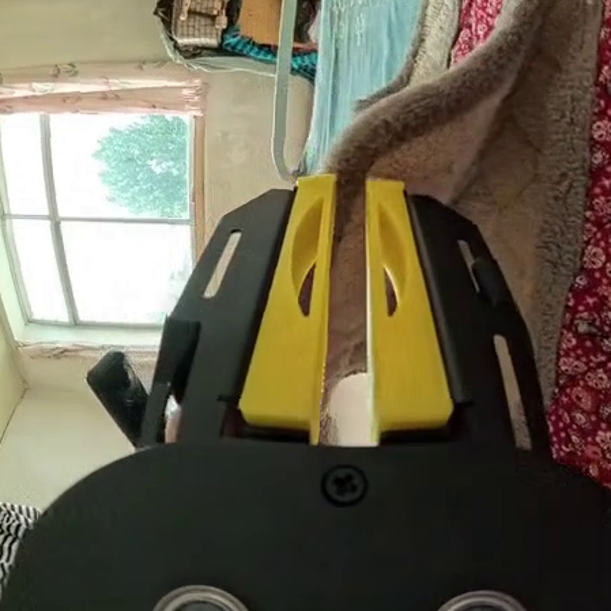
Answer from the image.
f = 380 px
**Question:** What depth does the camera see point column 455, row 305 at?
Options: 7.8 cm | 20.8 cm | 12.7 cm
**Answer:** 7.8 cm

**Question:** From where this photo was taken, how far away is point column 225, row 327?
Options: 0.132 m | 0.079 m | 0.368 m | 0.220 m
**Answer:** 0.079 m

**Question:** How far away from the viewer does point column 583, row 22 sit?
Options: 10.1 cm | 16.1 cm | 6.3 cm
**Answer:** 10.1 cm

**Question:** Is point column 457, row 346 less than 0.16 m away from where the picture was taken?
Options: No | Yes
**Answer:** Yes

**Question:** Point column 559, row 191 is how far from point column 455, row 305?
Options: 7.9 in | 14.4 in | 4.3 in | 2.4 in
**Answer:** 4.3 in

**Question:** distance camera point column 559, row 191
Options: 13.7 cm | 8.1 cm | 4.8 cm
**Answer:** 13.7 cm

